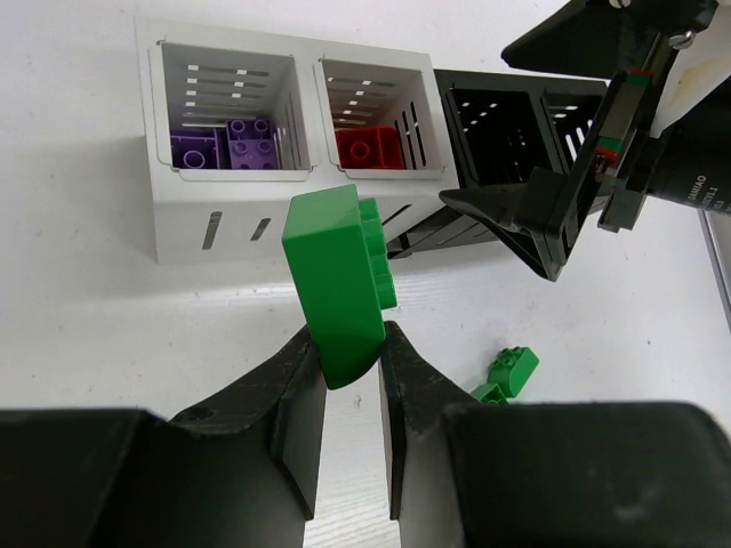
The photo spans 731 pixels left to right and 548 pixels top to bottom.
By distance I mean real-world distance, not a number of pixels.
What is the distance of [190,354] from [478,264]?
283 millimetres

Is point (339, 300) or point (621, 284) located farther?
point (621, 284)

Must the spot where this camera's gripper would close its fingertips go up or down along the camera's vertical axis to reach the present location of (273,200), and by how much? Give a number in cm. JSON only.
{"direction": "up", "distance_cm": 6.0}

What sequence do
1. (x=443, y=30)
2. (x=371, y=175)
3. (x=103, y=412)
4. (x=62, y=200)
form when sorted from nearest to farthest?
(x=103, y=412) → (x=371, y=175) → (x=62, y=200) → (x=443, y=30)

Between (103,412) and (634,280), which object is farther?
(634,280)

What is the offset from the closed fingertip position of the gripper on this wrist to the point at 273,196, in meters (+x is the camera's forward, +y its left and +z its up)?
(0.096, 0.047, 0.062)

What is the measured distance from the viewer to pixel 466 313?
437mm

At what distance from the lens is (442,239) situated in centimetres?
38.2

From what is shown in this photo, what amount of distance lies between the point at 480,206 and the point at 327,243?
0.134m

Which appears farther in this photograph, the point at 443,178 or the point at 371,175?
the point at 443,178

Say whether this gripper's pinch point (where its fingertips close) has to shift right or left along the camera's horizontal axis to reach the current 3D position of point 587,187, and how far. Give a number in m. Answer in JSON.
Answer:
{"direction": "right", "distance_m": 0.086}

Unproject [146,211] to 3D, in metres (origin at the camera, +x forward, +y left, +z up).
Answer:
(0.339, 0.170, 0.052)

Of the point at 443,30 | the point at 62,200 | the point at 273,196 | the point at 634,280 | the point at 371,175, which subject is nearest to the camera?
the point at 273,196

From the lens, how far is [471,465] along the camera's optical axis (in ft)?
0.117

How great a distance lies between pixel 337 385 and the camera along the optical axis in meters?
0.127

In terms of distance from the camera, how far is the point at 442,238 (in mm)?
376

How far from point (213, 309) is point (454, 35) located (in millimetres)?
417

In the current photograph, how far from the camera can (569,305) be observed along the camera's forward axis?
49.5cm

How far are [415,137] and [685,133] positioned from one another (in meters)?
0.189

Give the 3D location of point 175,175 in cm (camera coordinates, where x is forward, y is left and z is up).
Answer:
(22.6, 9.8, 5.3)

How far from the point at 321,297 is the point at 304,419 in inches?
1.17

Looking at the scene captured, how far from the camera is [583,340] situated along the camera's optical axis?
0.491 meters

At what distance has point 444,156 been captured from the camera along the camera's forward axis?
11.80 inches

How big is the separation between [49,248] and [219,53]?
183 millimetres

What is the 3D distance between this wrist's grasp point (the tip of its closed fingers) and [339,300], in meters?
0.038

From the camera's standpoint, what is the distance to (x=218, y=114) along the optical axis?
311 millimetres

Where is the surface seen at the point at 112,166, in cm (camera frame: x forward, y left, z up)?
(33.6, 19.5, 8.7)
